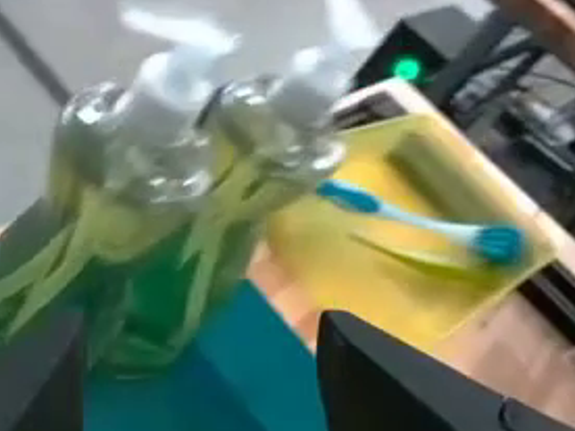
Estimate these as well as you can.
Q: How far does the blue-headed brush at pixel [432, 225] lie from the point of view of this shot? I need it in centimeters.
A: 64.7 cm
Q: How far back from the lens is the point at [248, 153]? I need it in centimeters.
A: 29.6 cm
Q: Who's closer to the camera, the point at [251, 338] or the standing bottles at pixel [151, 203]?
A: the standing bottles at pixel [151, 203]
